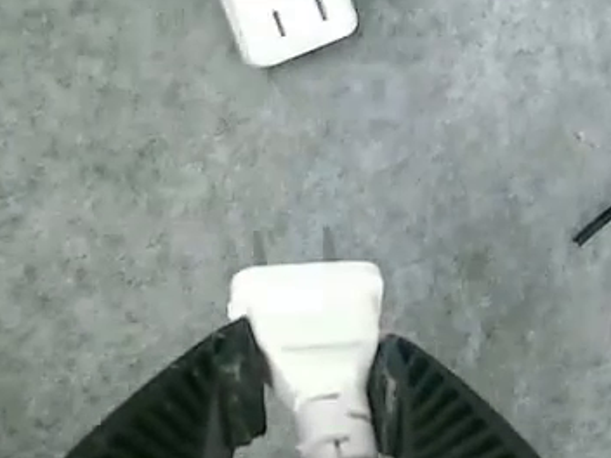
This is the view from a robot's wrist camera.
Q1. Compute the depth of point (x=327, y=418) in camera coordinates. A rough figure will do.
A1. Depth: 12 cm.

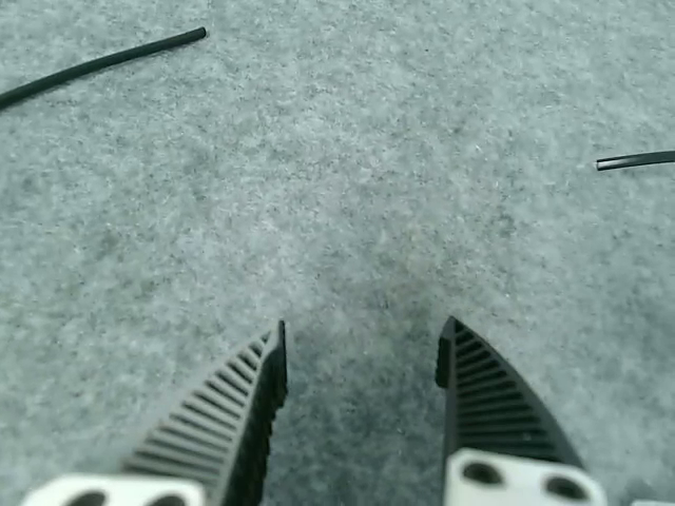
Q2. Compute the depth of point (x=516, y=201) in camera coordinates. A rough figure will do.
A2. Depth: 22 cm.

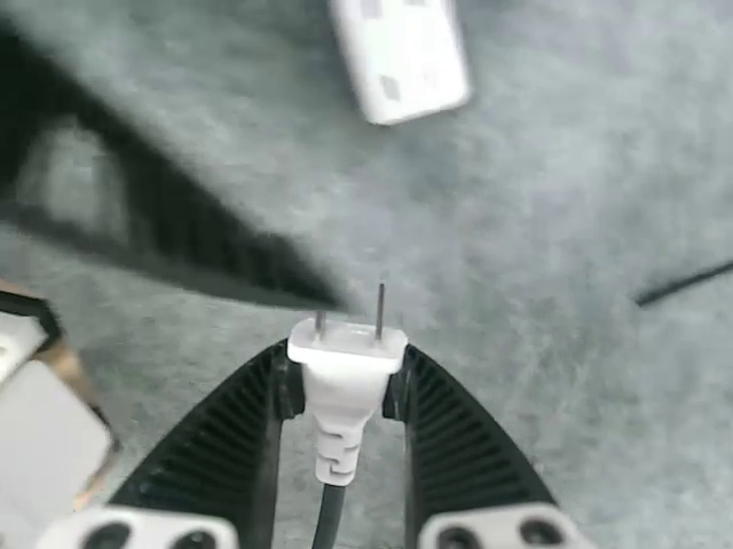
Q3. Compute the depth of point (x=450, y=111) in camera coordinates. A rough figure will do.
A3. Depth: 17 cm.

